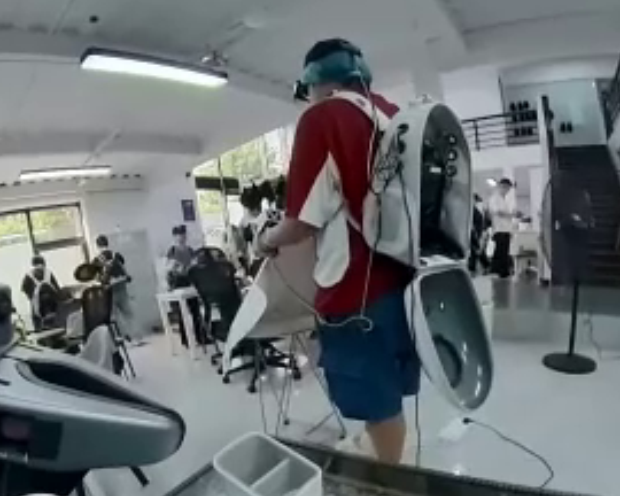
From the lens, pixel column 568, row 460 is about 1115 millimetres away.
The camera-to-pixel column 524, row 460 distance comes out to 1182 millimetres.
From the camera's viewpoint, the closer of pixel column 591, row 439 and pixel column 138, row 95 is pixel column 591, row 439.
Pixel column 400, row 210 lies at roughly 889 millimetres from the camera.
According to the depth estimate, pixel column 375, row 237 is 919 millimetres from the camera.
